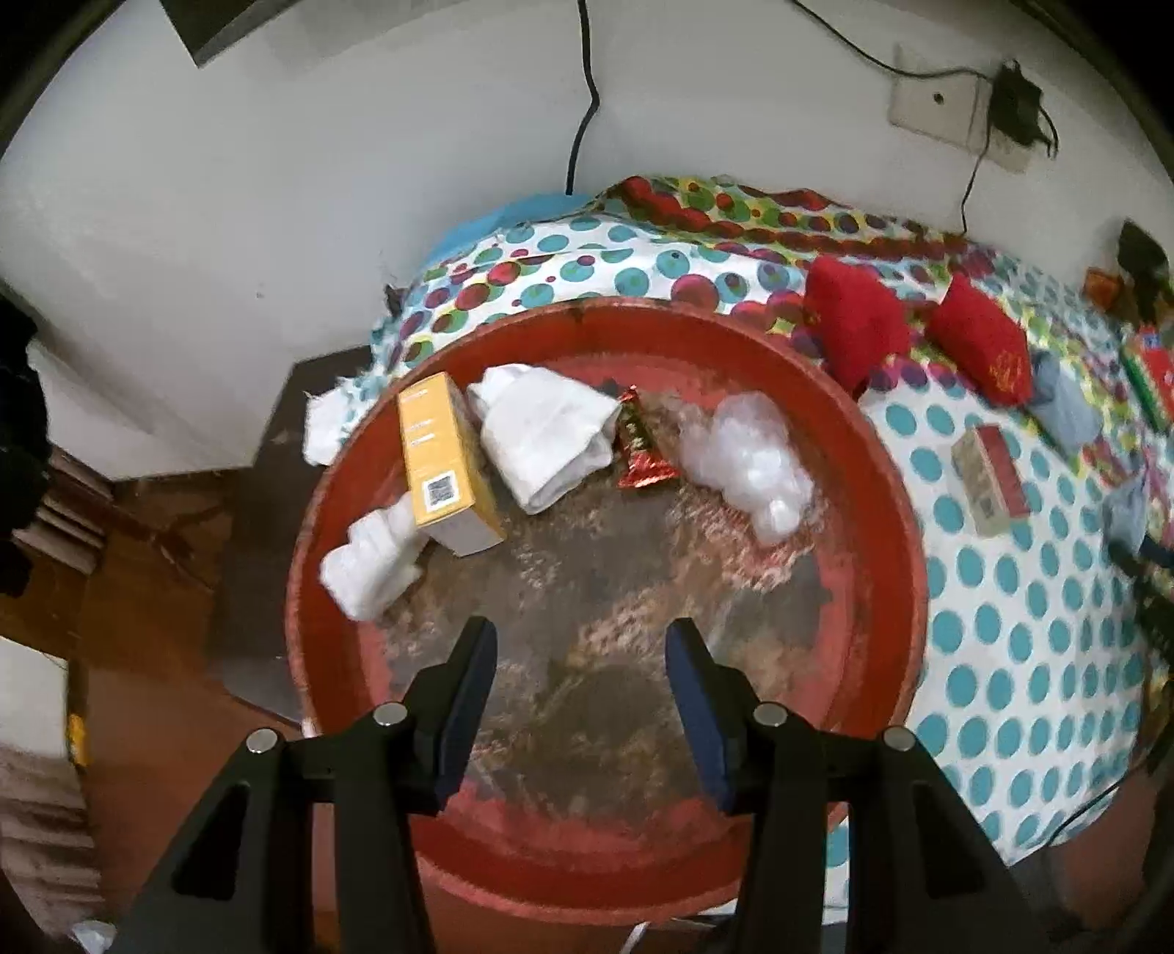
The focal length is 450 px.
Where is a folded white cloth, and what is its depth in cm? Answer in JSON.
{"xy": [543, 434], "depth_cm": 21.9}
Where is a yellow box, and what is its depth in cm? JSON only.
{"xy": [439, 461], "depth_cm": 20.8}
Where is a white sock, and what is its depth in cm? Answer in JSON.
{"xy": [370, 561], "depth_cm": 20.6}
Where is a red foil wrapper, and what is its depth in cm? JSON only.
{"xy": [638, 448], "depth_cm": 22.7}
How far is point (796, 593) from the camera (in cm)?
20.2
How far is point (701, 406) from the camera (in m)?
0.252
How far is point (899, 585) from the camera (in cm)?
16.9
